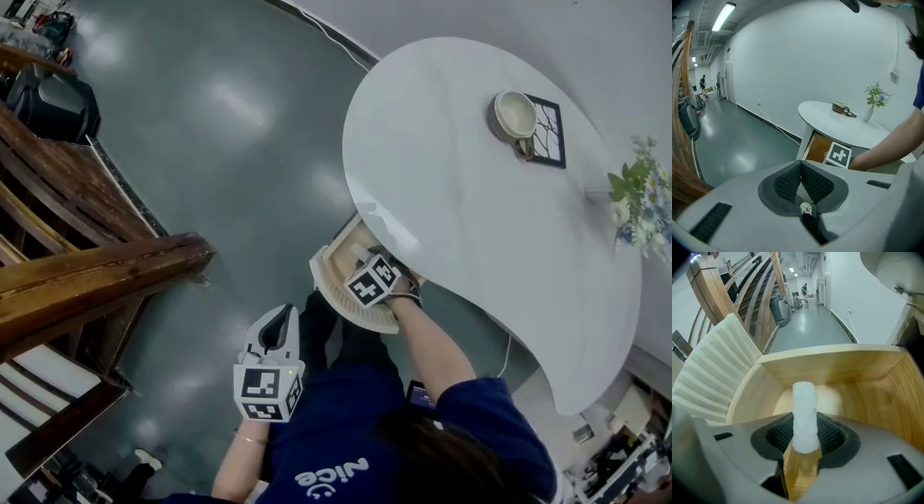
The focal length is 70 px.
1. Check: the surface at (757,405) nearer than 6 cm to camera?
No.
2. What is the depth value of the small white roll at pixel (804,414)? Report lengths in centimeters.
The depth is 9.4 cm.
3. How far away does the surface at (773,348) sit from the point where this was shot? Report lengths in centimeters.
I'd say 119.4 cm.
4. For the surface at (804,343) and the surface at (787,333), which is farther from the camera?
It would be the surface at (787,333).
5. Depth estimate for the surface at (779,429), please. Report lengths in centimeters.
It's about 7.2 cm away.
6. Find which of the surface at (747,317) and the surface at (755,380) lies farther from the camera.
Looks like the surface at (747,317).
